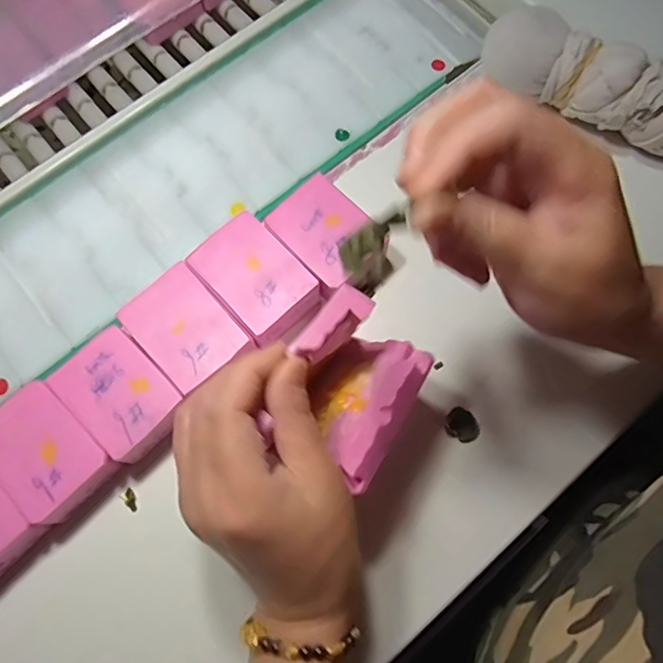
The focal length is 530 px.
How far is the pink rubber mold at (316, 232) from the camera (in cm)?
35.3
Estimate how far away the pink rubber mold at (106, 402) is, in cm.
32.5
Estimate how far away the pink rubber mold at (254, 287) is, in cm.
34.4
